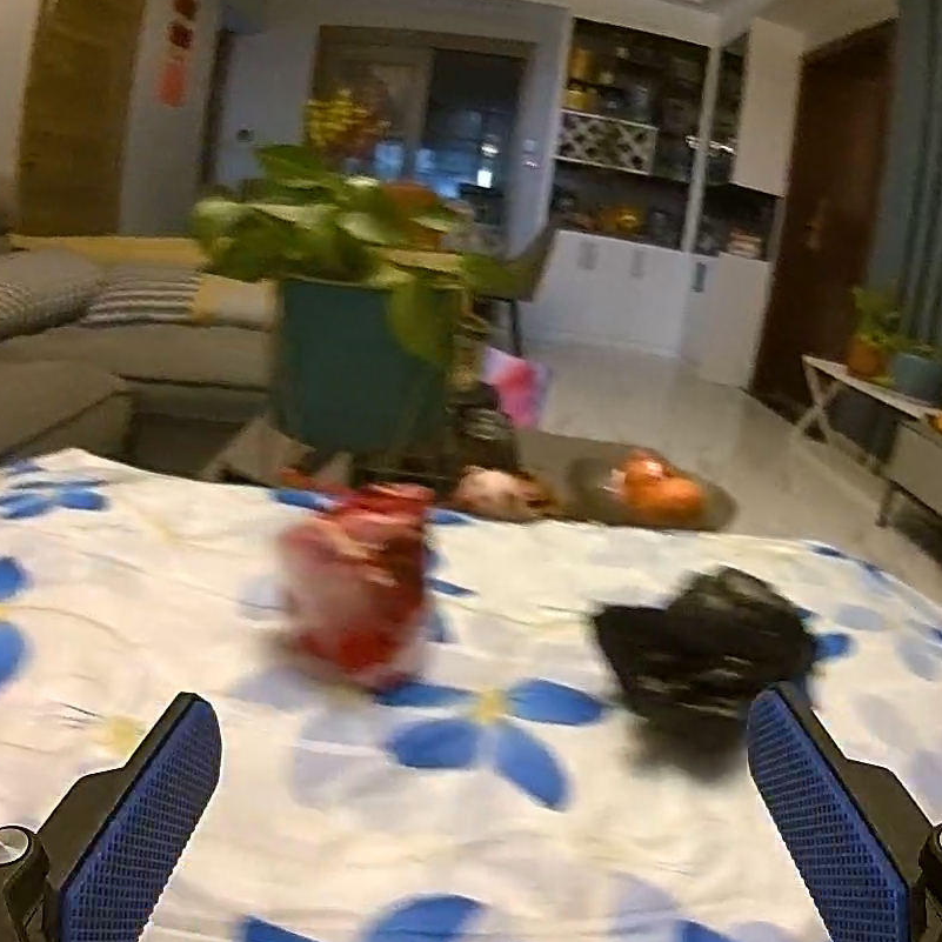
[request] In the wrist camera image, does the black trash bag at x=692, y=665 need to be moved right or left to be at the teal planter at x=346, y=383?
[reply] Left.
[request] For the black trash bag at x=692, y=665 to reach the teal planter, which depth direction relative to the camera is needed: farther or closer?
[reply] Farther.
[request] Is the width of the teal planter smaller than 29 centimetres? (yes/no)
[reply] Yes.
